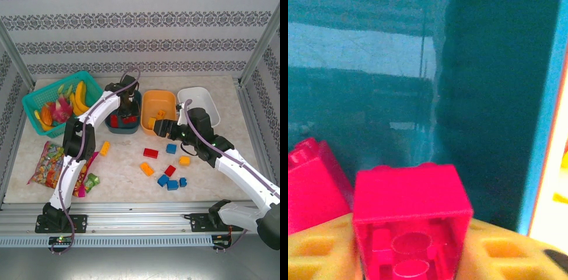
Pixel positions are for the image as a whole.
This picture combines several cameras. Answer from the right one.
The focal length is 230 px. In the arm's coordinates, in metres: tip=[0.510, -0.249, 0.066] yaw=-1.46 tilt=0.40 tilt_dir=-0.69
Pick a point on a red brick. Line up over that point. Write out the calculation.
Red brick: pixel (411, 201)
Going straight down, the gripper lands at: (409, 225)
Error right in the picture ≈ -0.007 m
Error up in the picture ≈ 0.022 m
Picture right, in the arm's axes = (cos(yaw), sin(yaw)) = (cos(-1.46), sin(-1.46)) = (0.111, -0.994)
Picture up, in the arm's axes = (-sin(yaw), cos(yaw)) = (0.994, 0.111)
Move = error right * picture right + error up * picture up = -0.007 * (0.111, -0.994) + 0.022 * (0.994, 0.111) = (0.021, 0.009) m
New position = tip + move = (0.510, -0.249) + (0.021, 0.009) = (0.531, -0.240) m
Length of the move = sqrt(0.021^2 + 0.009^2) = 0.023 m
Lined up already (within 0.02 m)? 0.023 >= 0.02, so no
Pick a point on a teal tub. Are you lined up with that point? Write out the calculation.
Teal tub: pixel (492, 87)
Going straight down, the gripper lands at: (409, 225)
Error right in the picture ≈ 0.034 m
Error up in the picture ≈ 0.056 m
Picture right, in the arm's axes = (cos(yaw), sin(yaw)) = (cos(-1.46), sin(-1.46)) = (0.111, -0.994)
Picture up, in the arm's axes = (-sin(yaw), cos(yaw)) = (0.994, 0.111)
Move = error right * picture right + error up * picture up = 0.034 * (0.111, -0.994) + 0.056 * (0.994, 0.111) = (0.059, -0.028) m
New position = tip + move = (0.510, -0.249) + (0.059, -0.028) = (0.569, -0.277) m
Length of the move = sqrt(0.059^2 + (-0.028)^2) = 0.065 m
Lined up (within 0.02 m)? 0.065 >= 0.02, so no
